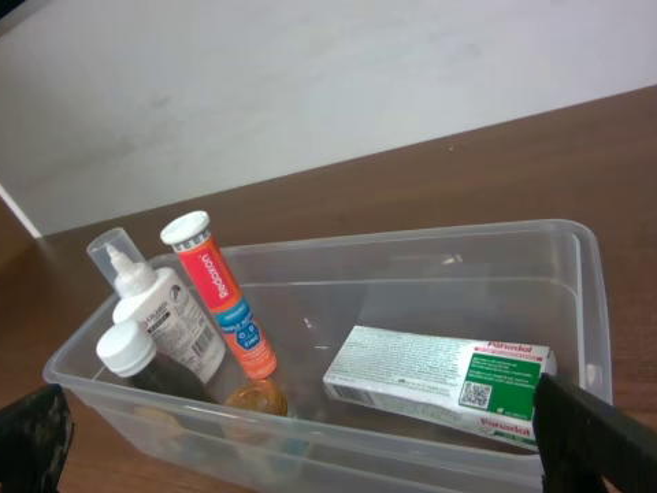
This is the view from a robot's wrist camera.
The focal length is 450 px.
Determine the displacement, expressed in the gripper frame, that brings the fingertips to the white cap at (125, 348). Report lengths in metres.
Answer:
left 0.093 / down 0.090 / forward 0.137
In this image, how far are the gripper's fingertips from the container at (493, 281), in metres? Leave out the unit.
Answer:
0.200
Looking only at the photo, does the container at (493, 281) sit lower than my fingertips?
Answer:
No.
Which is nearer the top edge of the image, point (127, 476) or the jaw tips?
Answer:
The jaw tips.
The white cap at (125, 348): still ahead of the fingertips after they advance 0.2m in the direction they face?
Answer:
No.
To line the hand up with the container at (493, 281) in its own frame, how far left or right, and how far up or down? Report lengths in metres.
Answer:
right 0.119 / down 0.053
